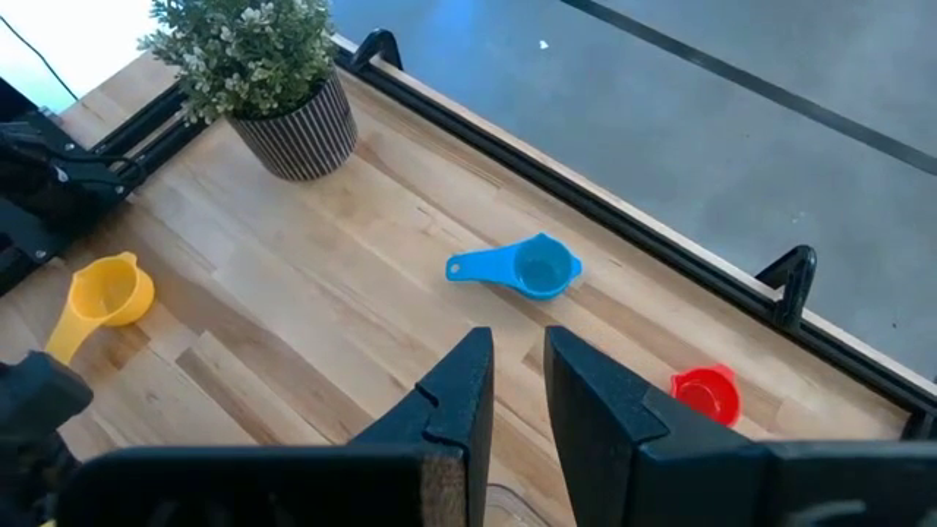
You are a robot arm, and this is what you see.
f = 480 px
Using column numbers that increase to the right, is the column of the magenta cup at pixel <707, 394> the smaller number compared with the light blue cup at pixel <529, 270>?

no

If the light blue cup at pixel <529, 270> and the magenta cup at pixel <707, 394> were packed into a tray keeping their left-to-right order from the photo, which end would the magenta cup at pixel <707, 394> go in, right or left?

right

